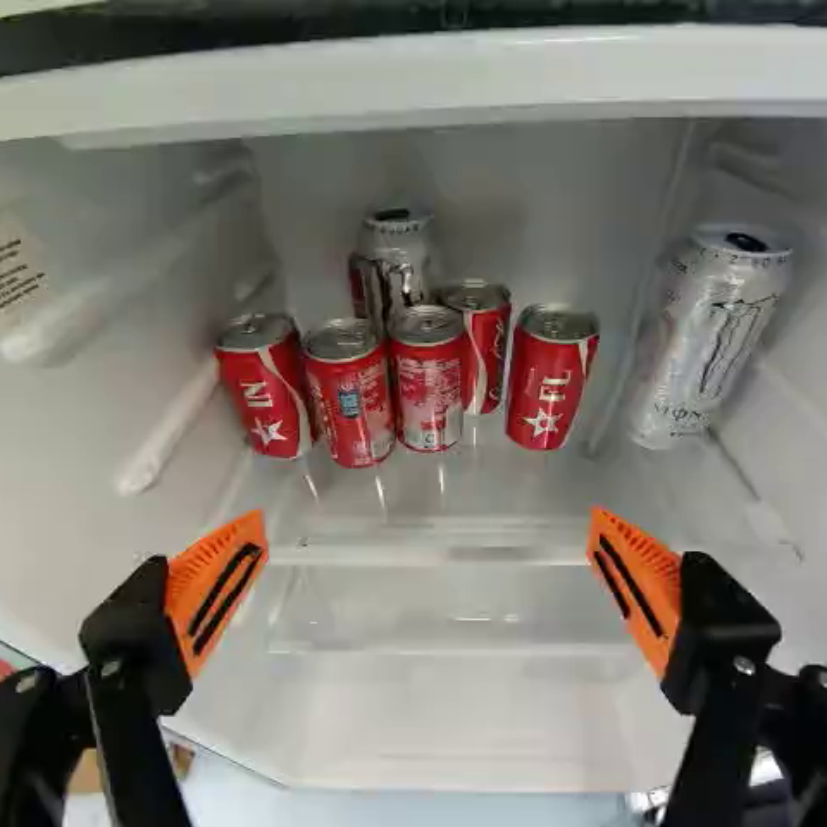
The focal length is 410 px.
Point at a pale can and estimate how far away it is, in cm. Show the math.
Location: (707, 336)
Edges: (675, 446), (740, 224)
Apparent size = √((740 − 675)² + (446 − 224)²) = 231 px
Real size ≈ 15.1 cm
Distance = focal length × real size / apparent size = 410 × 15.1 / 231 = 26.8 cm
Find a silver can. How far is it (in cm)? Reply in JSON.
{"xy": [395, 243], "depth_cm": 28.6}
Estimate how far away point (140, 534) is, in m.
0.227
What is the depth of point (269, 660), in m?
0.394
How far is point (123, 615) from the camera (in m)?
0.110
